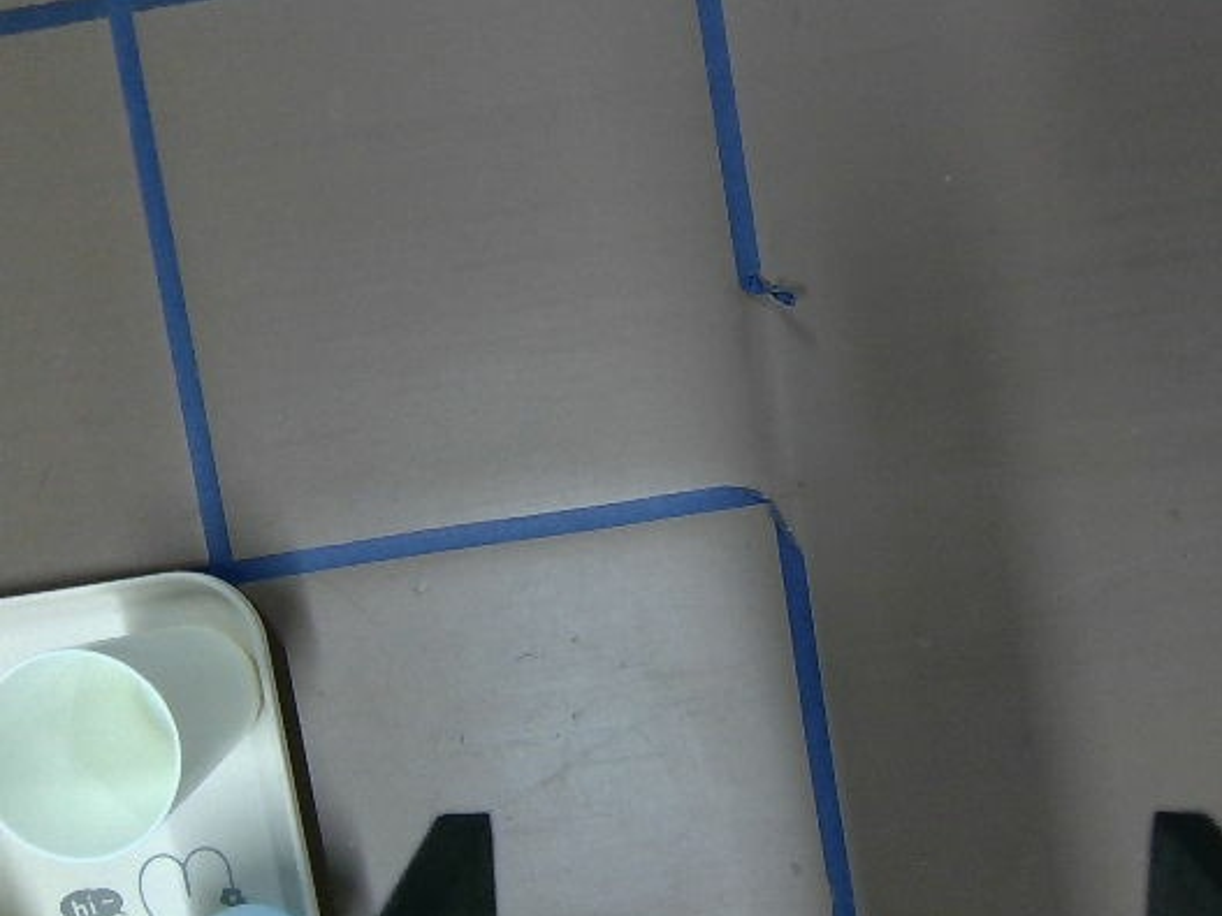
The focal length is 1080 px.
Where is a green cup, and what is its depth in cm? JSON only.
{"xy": [84, 743], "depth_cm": 44.5}
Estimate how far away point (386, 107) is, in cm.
44.2
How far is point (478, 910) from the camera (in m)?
0.14
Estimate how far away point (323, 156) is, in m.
0.44
